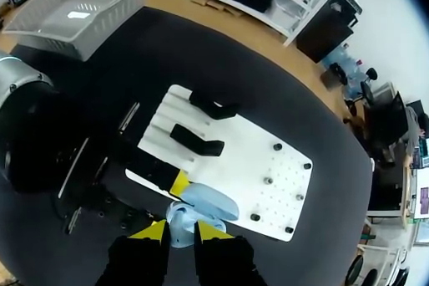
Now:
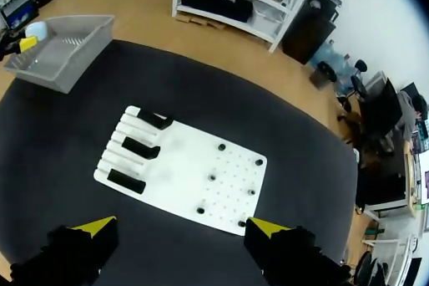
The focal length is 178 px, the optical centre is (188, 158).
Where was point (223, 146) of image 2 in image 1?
[279, 146]
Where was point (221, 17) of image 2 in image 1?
[239, 5]
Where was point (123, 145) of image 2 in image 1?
[172, 134]
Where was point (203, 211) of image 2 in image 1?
[258, 218]
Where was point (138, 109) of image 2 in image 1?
[188, 92]
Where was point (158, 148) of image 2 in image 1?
[221, 143]
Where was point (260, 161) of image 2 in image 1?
[308, 165]
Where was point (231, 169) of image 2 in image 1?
[284, 171]
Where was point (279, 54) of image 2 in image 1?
[292, 49]
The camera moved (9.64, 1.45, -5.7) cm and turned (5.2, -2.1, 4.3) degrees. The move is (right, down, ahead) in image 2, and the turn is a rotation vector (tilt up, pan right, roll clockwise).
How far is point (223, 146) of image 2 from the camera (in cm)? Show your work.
In image 1: (279, 146)
Lens distortion: too large to triangulate
Estimated depth ≈ 31.5 cm
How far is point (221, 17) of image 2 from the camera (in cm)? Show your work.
In image 1: (239, 5)
Lens distortion: too large to triangulate
Estimated depth ≈ 136.1 cm
